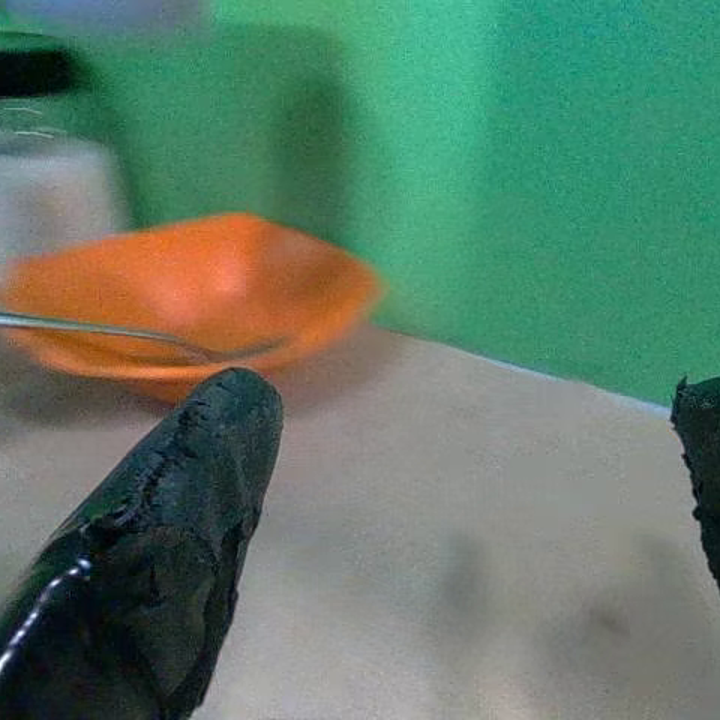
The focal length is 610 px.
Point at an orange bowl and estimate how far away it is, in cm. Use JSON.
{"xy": [236, 281], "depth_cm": 40.3}
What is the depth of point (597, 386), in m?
0.344
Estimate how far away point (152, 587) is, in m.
0.061
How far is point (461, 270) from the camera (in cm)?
35.2
